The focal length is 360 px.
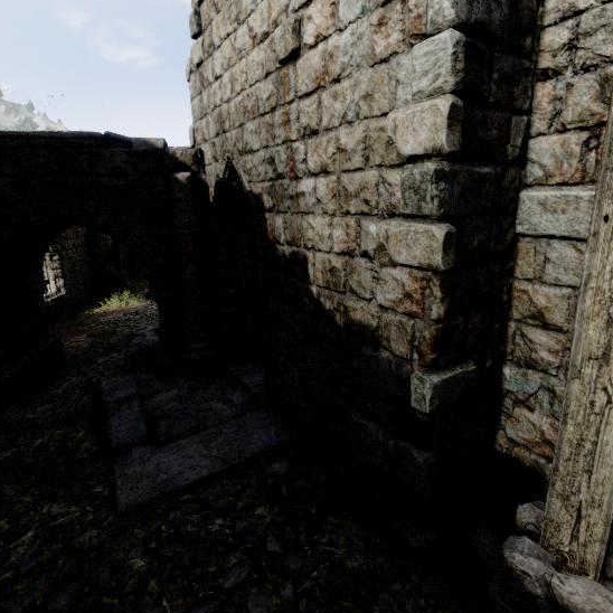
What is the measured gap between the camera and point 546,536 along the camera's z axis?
2.23 meters

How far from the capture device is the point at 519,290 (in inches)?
134

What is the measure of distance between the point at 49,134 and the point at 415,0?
6.35 meters

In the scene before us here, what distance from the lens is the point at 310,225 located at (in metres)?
4.10

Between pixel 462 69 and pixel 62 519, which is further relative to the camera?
pixel 62 519

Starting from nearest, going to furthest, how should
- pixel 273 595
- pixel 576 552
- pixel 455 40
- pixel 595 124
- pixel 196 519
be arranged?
1. pixel 576 552
2. pixel 455 40
3. pixel 595 124
4. pixel 273 595
5. pixel 196 519

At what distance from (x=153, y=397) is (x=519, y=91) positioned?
6532 millimetres

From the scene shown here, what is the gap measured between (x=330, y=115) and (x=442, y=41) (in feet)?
4.32

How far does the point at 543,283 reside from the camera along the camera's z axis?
10.5 ft

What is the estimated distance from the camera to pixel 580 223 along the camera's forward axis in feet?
9.35

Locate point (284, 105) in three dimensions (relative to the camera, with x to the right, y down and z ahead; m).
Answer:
(-0.26, -2.38, 4.10)

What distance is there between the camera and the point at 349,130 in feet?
10.8

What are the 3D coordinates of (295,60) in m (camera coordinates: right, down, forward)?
(-0.12, -2.69, 3.77)

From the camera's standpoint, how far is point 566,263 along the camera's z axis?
9.94ft

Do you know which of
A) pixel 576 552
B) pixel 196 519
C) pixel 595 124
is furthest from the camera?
pixel 196 519

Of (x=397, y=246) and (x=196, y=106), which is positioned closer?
(x=397, y=246)

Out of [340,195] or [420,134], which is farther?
[340,195]

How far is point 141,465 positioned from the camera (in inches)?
184

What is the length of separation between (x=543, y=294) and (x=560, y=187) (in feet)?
3.02

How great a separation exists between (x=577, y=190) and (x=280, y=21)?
11.5 feet

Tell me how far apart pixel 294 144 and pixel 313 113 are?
48 cm

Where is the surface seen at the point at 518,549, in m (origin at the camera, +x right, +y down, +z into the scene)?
(1.28, 1.46, 2.28)

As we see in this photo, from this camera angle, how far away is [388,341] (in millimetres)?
3372
